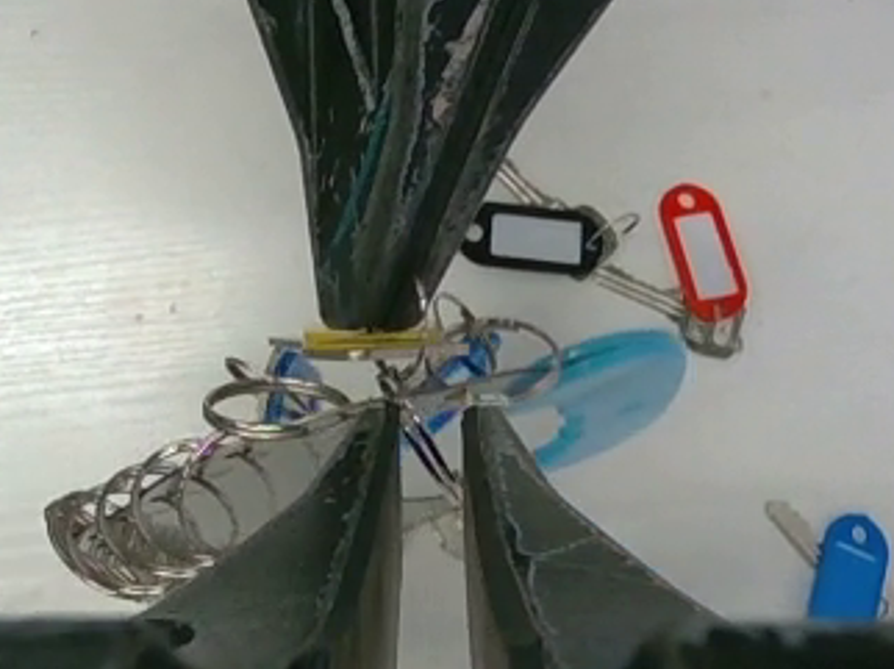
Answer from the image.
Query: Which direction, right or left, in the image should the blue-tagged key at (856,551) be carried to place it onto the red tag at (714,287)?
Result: Left.
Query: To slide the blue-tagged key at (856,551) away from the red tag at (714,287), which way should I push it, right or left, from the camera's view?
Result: Right.
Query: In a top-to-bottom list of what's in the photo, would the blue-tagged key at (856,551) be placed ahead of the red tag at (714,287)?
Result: No.
